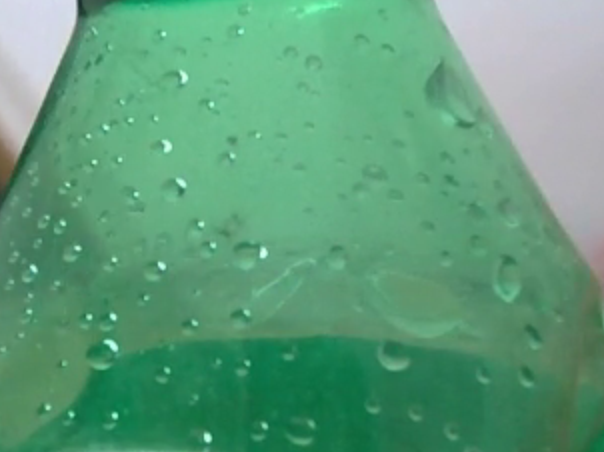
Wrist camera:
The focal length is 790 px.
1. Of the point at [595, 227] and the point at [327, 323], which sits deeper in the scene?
The point at [595, 227]
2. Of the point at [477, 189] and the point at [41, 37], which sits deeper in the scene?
The point at [41, 37]
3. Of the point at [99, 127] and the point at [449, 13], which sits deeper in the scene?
The point at [449, 13]
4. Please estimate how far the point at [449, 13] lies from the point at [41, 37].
32.4 centimetres
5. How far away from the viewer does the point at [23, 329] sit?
6.0 centimetres
